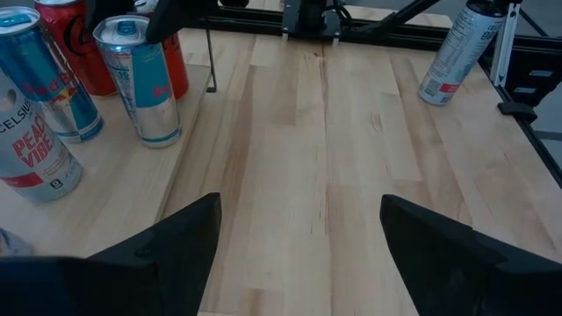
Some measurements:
**robot gripper, reach the white can at pixel [480, 18]: which vertical image direction?**
up

**For a robot that picked up the red can at pixel [63, 12], which way would it carry it to reach the white can at pixel [480, 18], left or right in the frame?**
right

**Based on this camera view, which vertical direction (up or down) moves the gripper toward the red can at pixel [63, 12]?**
up

